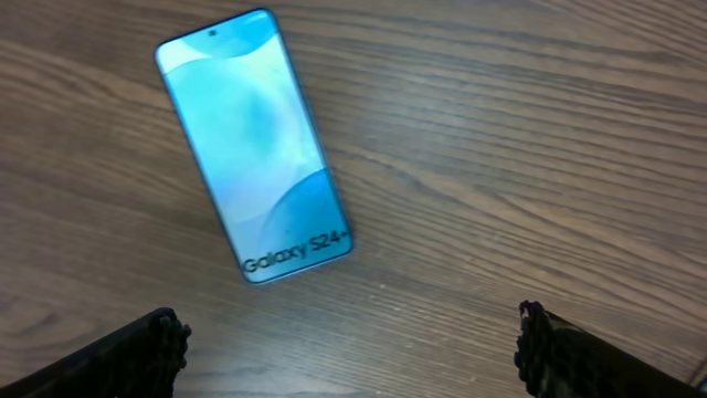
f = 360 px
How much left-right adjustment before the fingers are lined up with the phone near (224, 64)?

left 7.6 centimetres

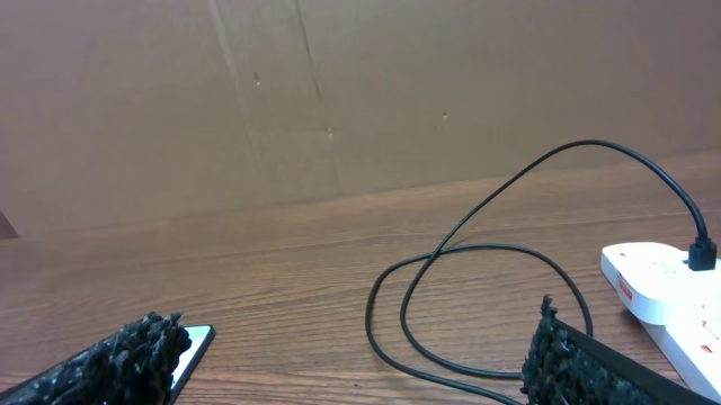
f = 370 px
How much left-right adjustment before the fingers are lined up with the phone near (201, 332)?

left 17.0 centimetres

